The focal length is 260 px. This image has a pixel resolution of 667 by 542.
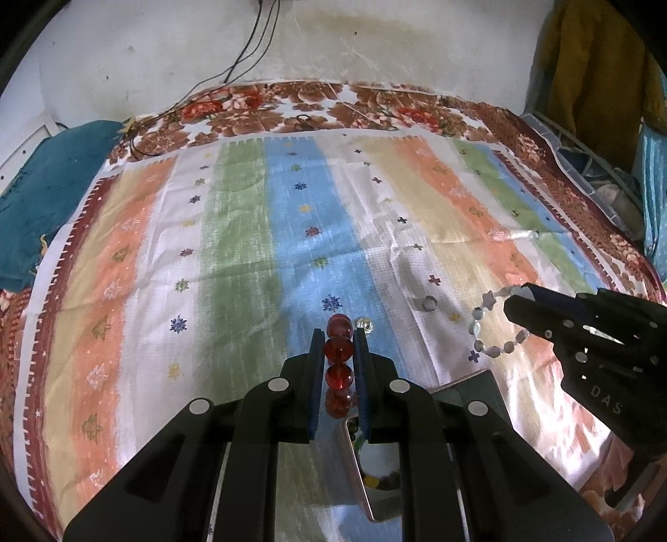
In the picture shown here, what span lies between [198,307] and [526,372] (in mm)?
419

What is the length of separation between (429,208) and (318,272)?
23.6 centimetres

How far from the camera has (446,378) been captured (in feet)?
0.808

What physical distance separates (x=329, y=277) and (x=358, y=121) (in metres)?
0.535

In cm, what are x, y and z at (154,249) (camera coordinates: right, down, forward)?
(-27.8, -4.0, 31.4)

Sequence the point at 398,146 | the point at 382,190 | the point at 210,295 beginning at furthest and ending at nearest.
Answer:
the point at 398,146 > the point at 382,190 > the point at 210,295

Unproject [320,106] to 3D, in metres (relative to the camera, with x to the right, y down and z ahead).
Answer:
(-0.052, -0.503, 0.642)

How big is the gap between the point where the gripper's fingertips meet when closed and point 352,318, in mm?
157

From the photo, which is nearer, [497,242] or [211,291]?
[211,291]

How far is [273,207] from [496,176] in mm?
589

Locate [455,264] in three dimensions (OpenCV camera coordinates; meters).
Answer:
(0.169, -0.015, 0.342)

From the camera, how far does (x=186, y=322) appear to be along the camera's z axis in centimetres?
25.8

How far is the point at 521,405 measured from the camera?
0.711ft

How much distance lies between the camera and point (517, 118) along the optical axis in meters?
0.759

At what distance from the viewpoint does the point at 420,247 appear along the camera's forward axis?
35.5 centimetres

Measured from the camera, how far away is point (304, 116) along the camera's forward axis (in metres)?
0.608

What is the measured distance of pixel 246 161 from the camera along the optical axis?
45.9cm

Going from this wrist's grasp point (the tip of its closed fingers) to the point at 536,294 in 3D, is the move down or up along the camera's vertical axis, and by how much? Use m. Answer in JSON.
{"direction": "up", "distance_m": 0.023}

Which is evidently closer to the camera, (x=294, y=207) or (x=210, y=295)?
(x=210, y=295)

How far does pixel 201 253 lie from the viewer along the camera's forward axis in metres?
0.320

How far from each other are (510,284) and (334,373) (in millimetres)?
350

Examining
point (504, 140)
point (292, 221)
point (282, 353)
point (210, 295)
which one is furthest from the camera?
point (504, 140)

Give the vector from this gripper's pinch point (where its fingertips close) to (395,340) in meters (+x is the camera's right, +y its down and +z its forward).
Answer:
(0.064, 0.037, 0.142)

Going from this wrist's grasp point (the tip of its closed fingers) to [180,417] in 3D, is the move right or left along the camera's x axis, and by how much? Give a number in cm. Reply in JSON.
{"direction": "left", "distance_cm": 4.4}

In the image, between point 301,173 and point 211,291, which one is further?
point 301,173

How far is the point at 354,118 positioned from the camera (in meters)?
0.628

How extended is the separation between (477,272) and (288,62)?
32.14 inches
